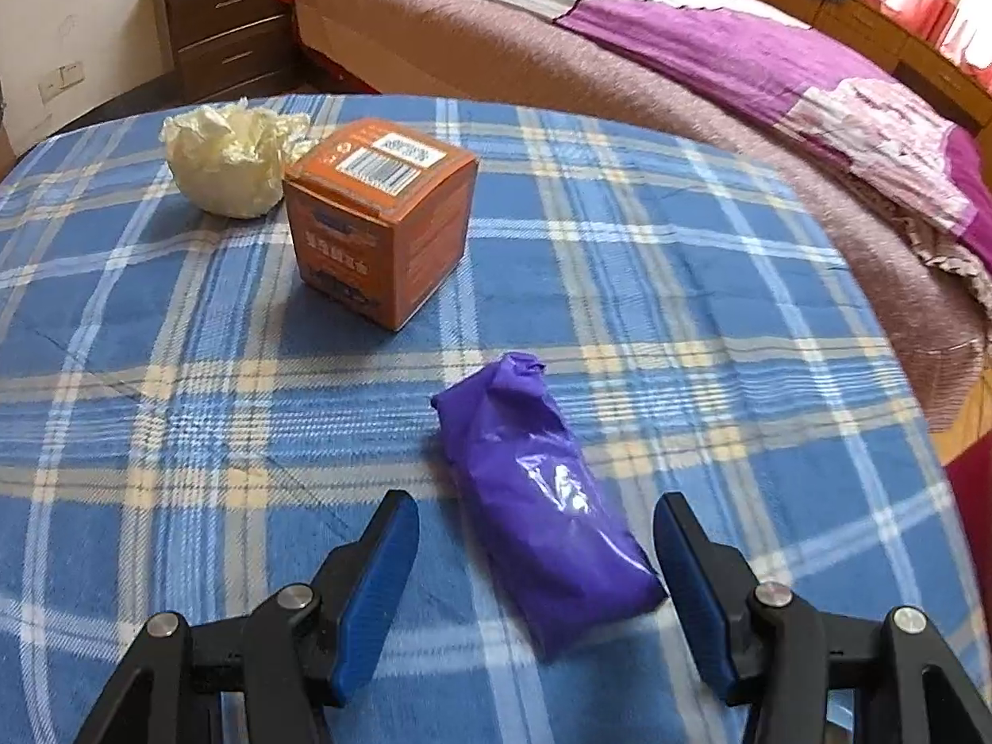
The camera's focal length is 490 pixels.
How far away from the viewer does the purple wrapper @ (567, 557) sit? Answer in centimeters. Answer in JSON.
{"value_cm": 10.6}
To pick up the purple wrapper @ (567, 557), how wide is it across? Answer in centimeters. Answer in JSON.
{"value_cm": 3.2}
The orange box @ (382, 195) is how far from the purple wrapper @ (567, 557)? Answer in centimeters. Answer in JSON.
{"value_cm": 10.3}
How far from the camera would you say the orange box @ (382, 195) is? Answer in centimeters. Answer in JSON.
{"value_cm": 12.0}
